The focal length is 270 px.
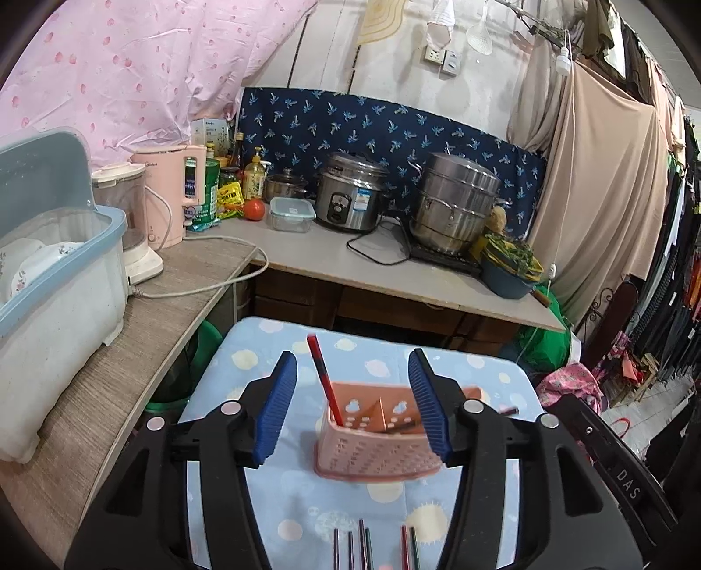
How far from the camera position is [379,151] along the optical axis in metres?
1.041

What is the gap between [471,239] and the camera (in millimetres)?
849

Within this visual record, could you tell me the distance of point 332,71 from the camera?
94.2 centimetres

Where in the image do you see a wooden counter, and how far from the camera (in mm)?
[132, 350], 293 mm

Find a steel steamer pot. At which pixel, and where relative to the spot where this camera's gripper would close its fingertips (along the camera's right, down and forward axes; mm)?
(455, 211), offset (328, -265, 652)

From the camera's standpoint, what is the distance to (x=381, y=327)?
0.913m

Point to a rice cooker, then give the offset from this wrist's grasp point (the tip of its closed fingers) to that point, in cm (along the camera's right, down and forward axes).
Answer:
(350,193), offset (-0.1, -33.6, 72.9)

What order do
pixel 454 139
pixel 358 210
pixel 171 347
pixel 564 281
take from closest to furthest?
pixel 171 347, pixel 358 210, pixel 454 139, pixel 564 281

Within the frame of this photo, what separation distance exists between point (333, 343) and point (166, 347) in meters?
0.312

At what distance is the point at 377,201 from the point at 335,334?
1.830 ft

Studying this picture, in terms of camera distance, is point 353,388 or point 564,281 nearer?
point 353,388

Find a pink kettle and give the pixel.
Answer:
[171, 197]

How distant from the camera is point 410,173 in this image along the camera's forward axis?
1.088 meters

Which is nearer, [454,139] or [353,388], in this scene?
[353,388]

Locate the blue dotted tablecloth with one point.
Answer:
[482, 385]

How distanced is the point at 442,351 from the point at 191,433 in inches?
22.15

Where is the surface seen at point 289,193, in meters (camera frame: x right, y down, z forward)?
(-0.241, -0.359, 1.001)

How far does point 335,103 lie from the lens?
3.075ft

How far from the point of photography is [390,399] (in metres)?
0.289

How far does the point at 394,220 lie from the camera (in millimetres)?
1228

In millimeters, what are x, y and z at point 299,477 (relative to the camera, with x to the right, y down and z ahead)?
(-67, 250, 279)

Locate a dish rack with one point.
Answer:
(47, 280)

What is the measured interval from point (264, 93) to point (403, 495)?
1.366 m
